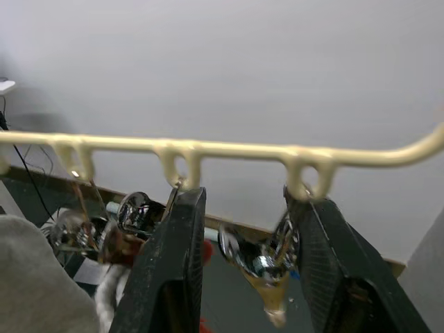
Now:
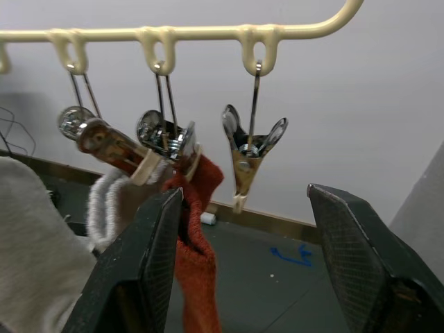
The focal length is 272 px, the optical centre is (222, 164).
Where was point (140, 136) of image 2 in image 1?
moved
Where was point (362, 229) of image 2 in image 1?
on the gripper
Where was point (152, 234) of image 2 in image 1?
on the gripper
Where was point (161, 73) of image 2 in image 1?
moved
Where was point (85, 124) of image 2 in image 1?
moved
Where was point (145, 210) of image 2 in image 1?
on the gripper
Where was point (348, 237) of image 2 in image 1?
on the gripper
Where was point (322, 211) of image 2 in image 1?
on the gripper
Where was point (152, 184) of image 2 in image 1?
hidden
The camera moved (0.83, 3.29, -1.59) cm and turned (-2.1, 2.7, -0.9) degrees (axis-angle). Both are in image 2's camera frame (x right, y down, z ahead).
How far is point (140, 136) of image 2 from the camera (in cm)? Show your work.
Match in image 1: it moved, so can't triangulate
Depth by eye ≈ 16.3 cm
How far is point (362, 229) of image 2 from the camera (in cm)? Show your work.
Match in image 1: it moves with the camera, so can't triangulate
Depth by eye ≈ 7.0 cm
